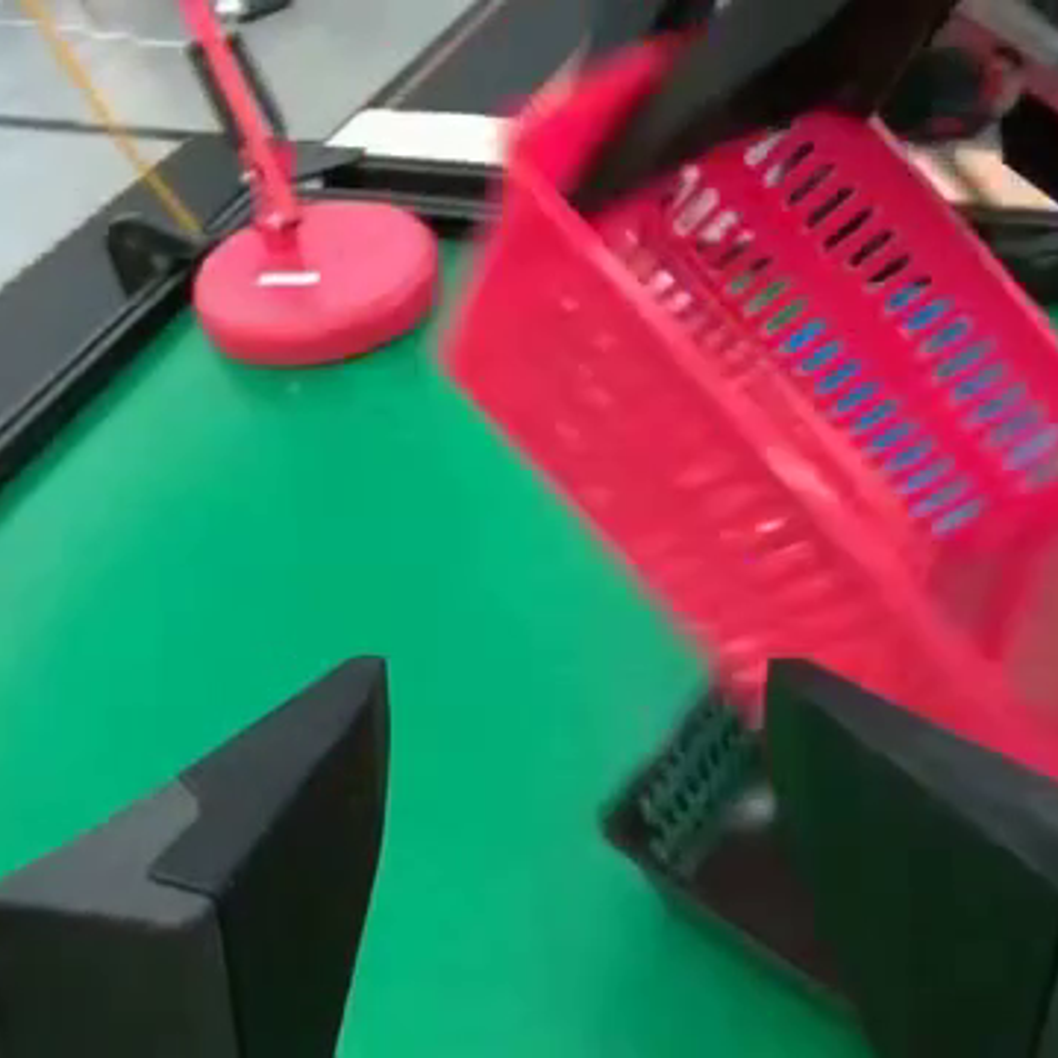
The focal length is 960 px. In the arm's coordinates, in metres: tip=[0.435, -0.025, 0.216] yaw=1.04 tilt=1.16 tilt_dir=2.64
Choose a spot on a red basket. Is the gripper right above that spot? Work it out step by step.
Red basket: at (762, 357)
Where the gripper would land: below the image
Error right in the image ≈ 0.050 m
Error up in the image ≈ 0.123 m
Image right, in the arm's axes = (cos(yaw), sin(yaw)) = (cos(1.04), sin(1.04)) = (0.506, 0.862)
Image up, in the arm's axes = (-sin(yaw), cos(yaw)) = (-0.862, 0.506)
Move = error right * image right + error up * image up = 0.050 * (0.506, 0.862) + 0.123 * (-0.862, 0.506) = (-0.081, 0.105) m
Goal = tip + move = (0.435, -0.025) + (-0.081, 0.105) = (0.354, 0.080) m
Distance to move = sqrt((-0.081)^2 + 0.105^2) = 0.133 m
Lined up (within 0.02 m)? 0.133 >= 0.02, so no
